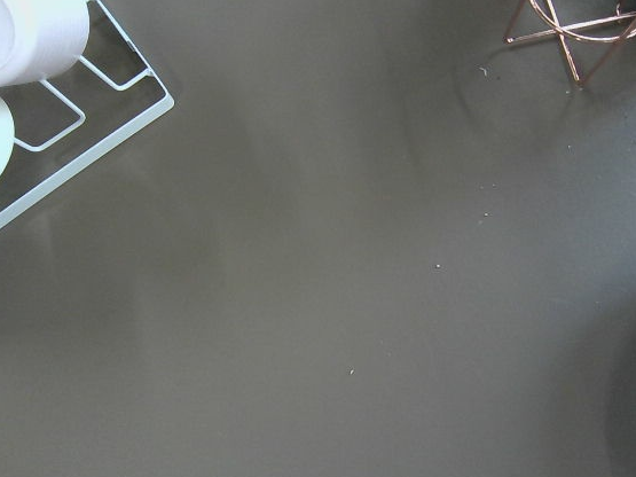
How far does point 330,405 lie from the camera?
0.342 m

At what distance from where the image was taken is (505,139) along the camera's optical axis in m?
0.371

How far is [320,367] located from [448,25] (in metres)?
0.262

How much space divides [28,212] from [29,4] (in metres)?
0.177

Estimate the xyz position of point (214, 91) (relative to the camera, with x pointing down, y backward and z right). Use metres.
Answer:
(-0.107, -0.391, -0.074)

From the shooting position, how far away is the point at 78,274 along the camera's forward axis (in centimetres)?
37.0

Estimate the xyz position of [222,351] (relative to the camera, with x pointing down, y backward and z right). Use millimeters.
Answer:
(75, -354, -63)

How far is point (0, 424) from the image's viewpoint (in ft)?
1.157

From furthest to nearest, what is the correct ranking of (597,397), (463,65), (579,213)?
1. (463,65)
2. (579,213)
3. (597,397)

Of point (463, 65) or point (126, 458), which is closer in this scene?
point (126, 458)

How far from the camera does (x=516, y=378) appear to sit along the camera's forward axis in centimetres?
33.8

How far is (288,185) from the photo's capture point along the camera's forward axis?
0.374m

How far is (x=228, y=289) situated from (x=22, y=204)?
15.6cm

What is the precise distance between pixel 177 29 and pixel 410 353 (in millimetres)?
290

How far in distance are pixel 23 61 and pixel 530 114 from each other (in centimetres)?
31.1

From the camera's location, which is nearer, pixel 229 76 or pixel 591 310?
pixel 591 310

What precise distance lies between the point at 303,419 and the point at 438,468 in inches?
3.57

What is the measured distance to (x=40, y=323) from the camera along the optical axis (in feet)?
1.197

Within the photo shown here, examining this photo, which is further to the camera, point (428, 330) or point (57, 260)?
point (57, 260)

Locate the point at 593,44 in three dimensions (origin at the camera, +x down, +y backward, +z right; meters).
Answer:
(-0.141, -0.382, 0.199)

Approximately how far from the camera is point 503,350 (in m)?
0.342

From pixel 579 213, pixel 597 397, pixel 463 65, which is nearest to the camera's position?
pixel 597 397

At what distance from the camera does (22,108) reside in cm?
39.5
